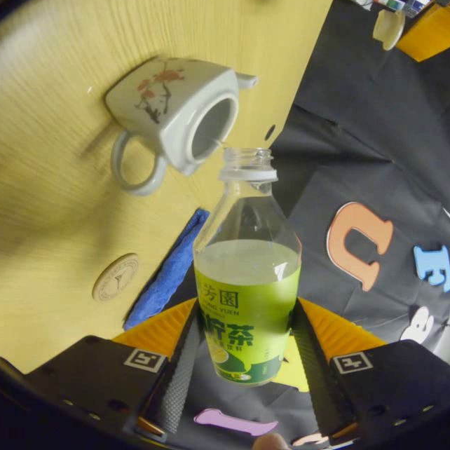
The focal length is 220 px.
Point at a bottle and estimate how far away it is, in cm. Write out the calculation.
Location: (248, 249)
Opposite edges: (195, 267), (300, 267)
Size in the image = 300 - 195 = 105 px
True size ~ 5.4 cm
Depth = focal length * true size / size in the image = 220 * 5.4 / 105 = 11.3 cm
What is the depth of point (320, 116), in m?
0.933
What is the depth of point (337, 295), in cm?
68.1
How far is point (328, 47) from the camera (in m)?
0.599
